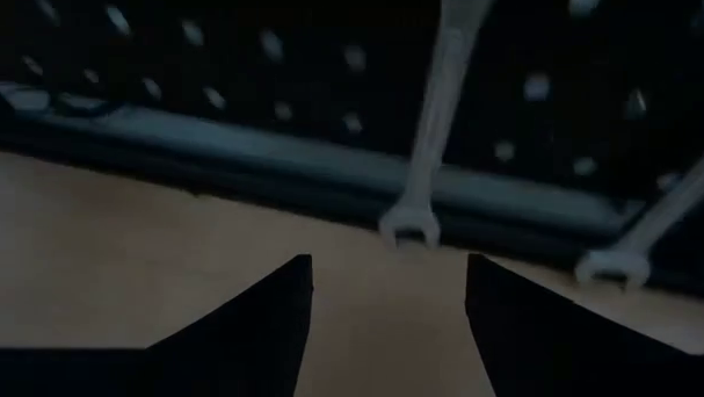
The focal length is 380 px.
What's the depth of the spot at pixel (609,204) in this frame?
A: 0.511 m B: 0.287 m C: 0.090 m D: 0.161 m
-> D: 0.161 m
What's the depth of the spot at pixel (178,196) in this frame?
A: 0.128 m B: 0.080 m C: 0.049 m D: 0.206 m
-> D: 0.206 m
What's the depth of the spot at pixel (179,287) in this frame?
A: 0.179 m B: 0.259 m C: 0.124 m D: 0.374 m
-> A: 0.179 m
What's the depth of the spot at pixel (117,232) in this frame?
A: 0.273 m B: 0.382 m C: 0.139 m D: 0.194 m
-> D: 0.194 m
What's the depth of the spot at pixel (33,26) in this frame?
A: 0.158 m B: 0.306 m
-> A: 0.158 m
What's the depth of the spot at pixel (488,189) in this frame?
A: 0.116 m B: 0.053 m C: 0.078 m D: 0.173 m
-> D: 0.173 m
